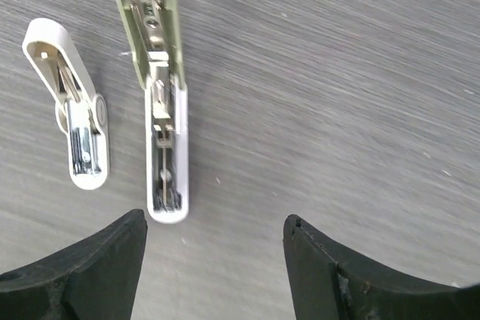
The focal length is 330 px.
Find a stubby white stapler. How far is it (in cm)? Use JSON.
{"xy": [48, 47], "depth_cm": 17.6}
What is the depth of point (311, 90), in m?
0.248
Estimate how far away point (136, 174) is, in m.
0.247
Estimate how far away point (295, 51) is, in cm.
24.5
